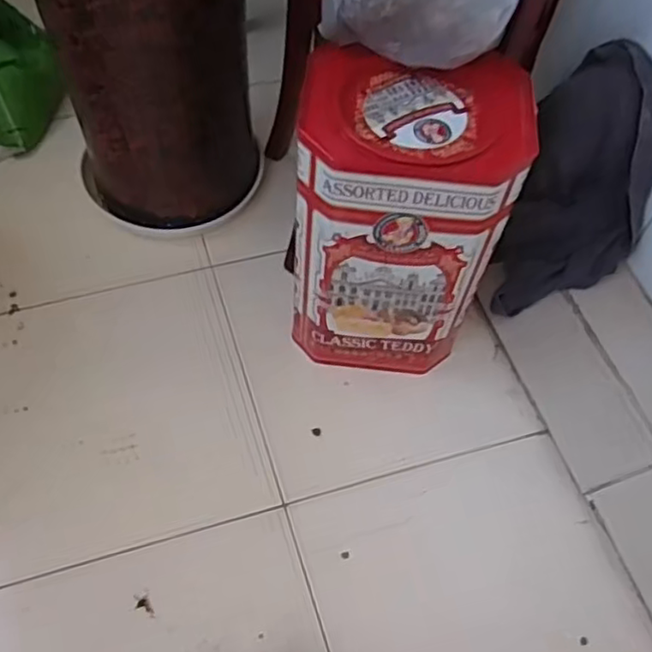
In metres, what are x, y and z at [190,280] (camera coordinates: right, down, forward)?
(-0.158, -0.046, 0.730)

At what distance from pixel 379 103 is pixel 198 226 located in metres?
0.323

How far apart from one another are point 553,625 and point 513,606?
37mm

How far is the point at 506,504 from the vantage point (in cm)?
59.1

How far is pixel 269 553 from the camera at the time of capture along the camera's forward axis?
1.813ft

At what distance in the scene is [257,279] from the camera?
72.9 centimetres

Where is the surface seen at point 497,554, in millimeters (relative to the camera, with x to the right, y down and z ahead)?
(159, 217, 567)

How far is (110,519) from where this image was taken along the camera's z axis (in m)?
0.556

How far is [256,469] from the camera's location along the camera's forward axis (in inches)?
23.57

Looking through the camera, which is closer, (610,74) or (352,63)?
(352,63)

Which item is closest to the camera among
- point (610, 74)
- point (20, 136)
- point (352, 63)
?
point (352, 63)

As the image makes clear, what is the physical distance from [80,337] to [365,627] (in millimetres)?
423

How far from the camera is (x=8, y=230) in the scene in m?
0.755

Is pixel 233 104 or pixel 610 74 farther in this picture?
pixel 233 104

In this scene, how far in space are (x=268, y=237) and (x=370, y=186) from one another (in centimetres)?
29.6

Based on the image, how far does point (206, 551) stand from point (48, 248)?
41.1 centimetres

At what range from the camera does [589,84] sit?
0.635 metres

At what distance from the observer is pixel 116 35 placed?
57.3 centimetres

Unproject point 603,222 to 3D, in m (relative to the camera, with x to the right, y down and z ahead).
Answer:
(0.282, -0.099, 0.672)

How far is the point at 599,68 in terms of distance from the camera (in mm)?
631

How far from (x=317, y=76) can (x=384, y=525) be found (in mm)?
388

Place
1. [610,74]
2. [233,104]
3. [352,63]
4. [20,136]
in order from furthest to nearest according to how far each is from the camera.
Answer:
1. [20,136]
2. [233,104]
3. [610,74]
4. [352,63]
